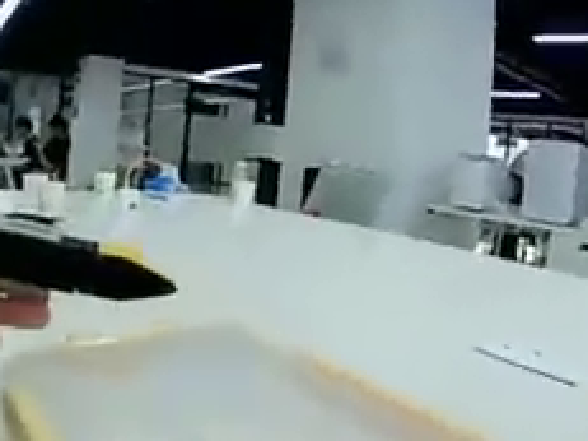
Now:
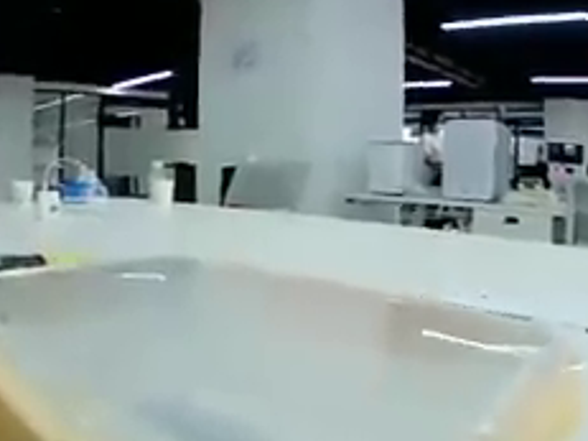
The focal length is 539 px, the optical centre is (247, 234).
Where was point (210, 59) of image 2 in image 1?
[300, 58]
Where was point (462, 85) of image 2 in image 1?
[549, 98]
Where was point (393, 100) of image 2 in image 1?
[479, 112]
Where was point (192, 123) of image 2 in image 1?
[278, 120]
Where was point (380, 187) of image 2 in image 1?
[460, 201]
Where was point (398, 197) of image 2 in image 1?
[477, 213]
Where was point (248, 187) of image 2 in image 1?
[330, 191]
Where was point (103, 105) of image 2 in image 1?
[191, 91]
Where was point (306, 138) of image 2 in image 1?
[391, 145]
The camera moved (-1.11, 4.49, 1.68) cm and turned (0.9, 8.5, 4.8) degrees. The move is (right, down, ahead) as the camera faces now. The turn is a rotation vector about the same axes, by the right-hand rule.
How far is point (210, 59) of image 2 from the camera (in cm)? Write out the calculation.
Same point in image 1: (300, 58)
Lens distortion: too large to triangulate
Estimated depth ≈ 367.4 cm
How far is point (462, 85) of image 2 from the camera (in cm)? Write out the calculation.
Same point in image 1: (549, 98)
Lens distortion: too large to triangulate
Estimated depth ≈ 527.0 cm
